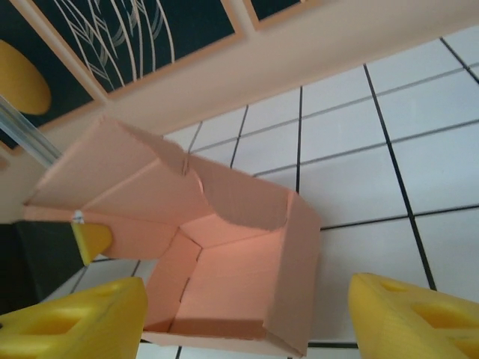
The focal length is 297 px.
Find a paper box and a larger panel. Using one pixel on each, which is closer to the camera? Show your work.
Paper box: at (239, 277), depth ≈ 26.6 cm
Larger panel: at (106, 168), depth ≈ 17.2 cm
Compare the depths: 17.2 < 26.6
Closer: larger panel
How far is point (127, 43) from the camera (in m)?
0.534
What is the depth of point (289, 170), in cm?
35.4
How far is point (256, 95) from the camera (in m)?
0.546
